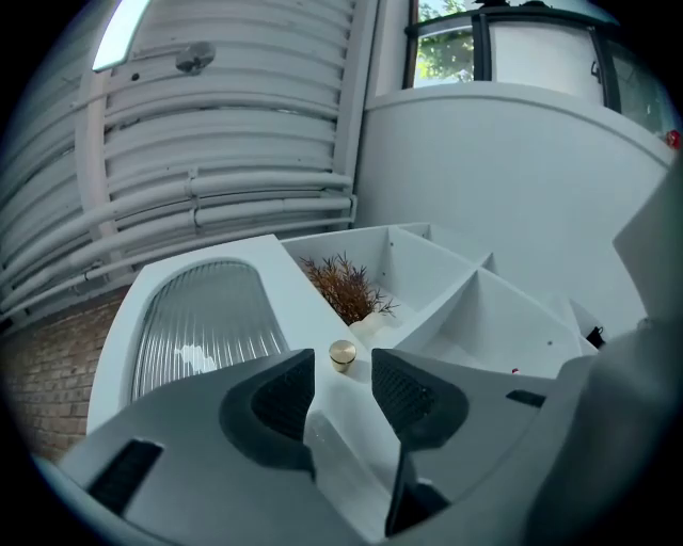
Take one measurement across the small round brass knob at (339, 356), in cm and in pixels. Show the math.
True size ≈ 2.3 cm
Endpoints: (333, 367), (349, 341)
Size in the image = √((349 - 333)² + (367 - 341)²) = 31 px
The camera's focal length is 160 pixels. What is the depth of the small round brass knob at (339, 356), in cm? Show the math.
Distance from the camera = focal length · true size / size in the image = 160 · 2.3 / 31 = 11.9 cm
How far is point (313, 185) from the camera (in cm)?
93.3
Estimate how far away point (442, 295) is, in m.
0.243
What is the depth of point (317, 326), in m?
0.156
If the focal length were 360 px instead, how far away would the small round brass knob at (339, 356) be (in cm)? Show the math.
Distance from the camera = focal length · true size / size in the image = 360 · 2.3 / 31 = 26.7 cm
